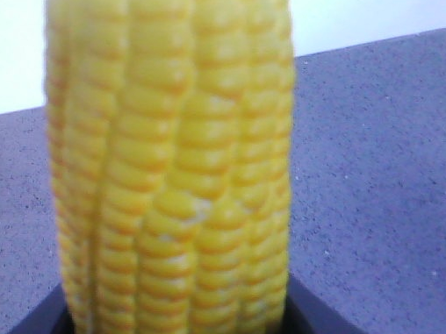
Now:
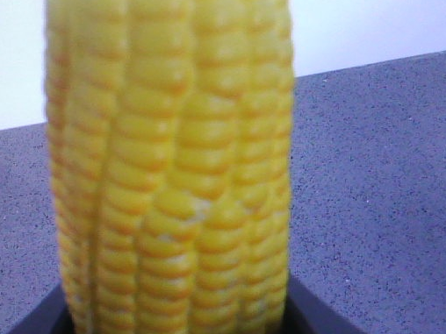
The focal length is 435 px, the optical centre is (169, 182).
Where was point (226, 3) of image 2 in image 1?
moved
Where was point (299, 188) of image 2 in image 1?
hidden
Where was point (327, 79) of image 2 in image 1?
[308, 61]
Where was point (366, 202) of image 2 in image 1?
[345, 177]
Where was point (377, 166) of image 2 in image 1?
[356, 143]
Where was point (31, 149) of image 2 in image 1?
[21, 133]
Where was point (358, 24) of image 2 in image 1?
[336, 7]
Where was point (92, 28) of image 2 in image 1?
moved
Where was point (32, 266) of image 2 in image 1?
[23, 245]
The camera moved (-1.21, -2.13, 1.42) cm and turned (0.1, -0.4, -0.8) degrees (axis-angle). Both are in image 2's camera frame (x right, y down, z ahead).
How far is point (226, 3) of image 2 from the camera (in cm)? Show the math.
Match in image 1: it moved, so can't triangulate
Depth ≈ 6.8 cm
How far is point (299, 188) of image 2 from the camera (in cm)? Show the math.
Match in image 1: hidden, so can't triangulate
Depth ≈ 45.4 cm
